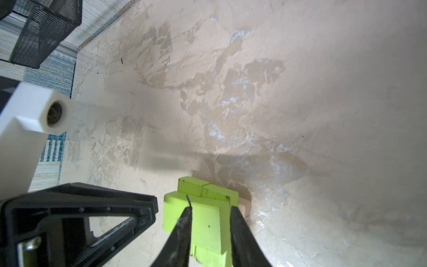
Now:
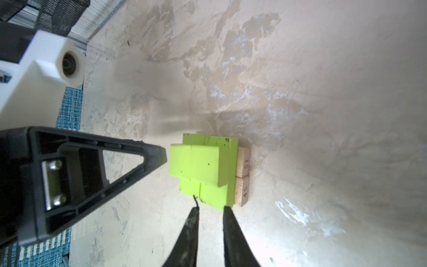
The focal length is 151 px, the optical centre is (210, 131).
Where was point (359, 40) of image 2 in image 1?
[369, 107]
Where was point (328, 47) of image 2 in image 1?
[336, 107]
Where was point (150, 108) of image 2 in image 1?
[142, 135]
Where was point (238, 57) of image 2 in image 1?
[240, 99]
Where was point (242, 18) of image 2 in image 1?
[244, 58]
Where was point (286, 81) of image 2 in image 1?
[291, 135]
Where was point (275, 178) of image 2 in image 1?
[278, 239]
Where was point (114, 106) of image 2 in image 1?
[103, 125]
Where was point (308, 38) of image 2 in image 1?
[314, 93]
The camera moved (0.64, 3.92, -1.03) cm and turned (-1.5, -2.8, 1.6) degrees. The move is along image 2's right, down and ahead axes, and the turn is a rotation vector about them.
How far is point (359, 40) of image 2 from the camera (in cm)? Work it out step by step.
Match in image 1: (369, 107)
Lens distortion: small, but non-square pixels can throw off triangulation
Estimated depth ≈ 10.7 cm
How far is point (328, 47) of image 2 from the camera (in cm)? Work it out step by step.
Match in image 1: (336, 107)
Lens distortion: small, but non-square pixels can throw off triangulation
Estimated depth ≈ 11.7 cm
